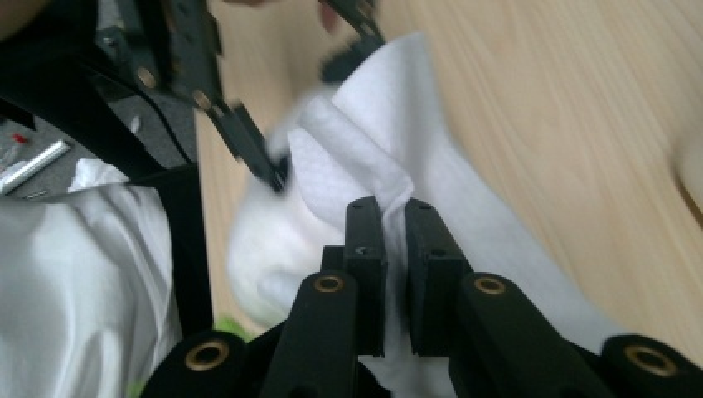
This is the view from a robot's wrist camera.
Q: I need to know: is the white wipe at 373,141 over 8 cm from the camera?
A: yes
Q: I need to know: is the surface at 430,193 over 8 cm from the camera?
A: yes
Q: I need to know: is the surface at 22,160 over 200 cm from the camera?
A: no
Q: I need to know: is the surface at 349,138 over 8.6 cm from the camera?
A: yes
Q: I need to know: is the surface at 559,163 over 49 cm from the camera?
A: no
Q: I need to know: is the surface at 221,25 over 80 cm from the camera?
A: no
